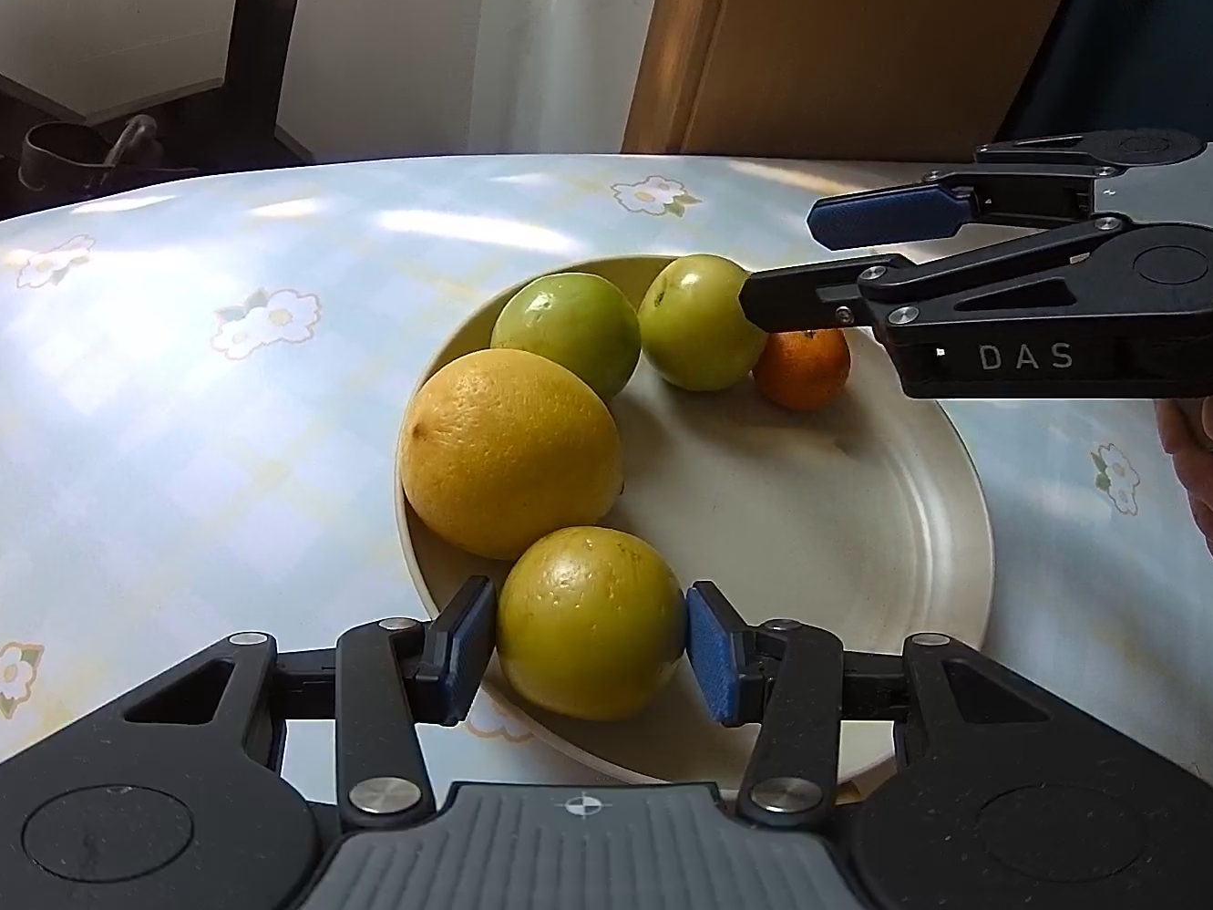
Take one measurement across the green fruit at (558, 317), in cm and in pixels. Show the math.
True span: about 4.6 cm
Edge pixels: (513, 296), (639, 356)
Span in the image = sqrt((639 - 513)^2 + (356 - 296)^2) = 140 px
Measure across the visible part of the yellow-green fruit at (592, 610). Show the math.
True span: about 4.5 cm
Edge pixels: (579, 720), (602, 527)
Span in the image = sqrt((602 - 579)^2 + (720 - 527)^2) = 194 px
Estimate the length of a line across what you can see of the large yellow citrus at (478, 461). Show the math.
True span: about 5.7 cm
Edge pixels: (404, 495), (605, 405)
Span in the image = sqrt((605 - 404)^2 + (495 - 405)^2) = 220 px
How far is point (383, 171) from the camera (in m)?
0.323
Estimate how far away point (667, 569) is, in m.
0.153
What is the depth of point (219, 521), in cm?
19.4
